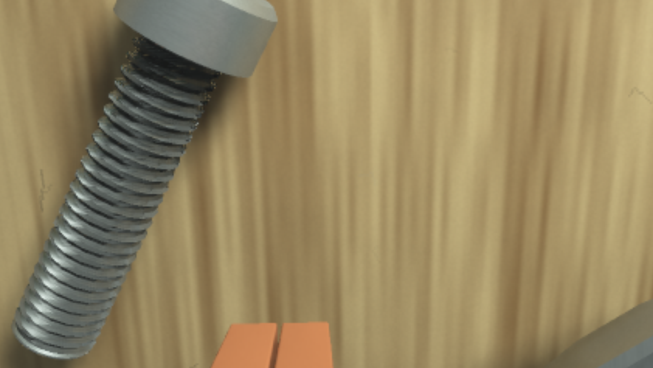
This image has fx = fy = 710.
In this picture, how far from the camera is the bolt at (138, 140)?

around 151 mm

I'd like the distance from the camera to pixel (301, 166).

around 176 mm

Find the distance between pixel (357, 225) and the camera.

around 181 mm

If I'm looking through this camera, how far away is pixel (320, 221)?

around 181 mm

How much distance separates the camera from pixel (324, 197)?

around 179 mm

Please compute the straight-line distance between the bolt at (138, 140) and pixel (146, 194).

around 13 mm

So how far away from us is pixel (239, 22) in this picture?

around 139 mm

I want to know how far pixel (92, 263) is from the camera.

around 158 mm

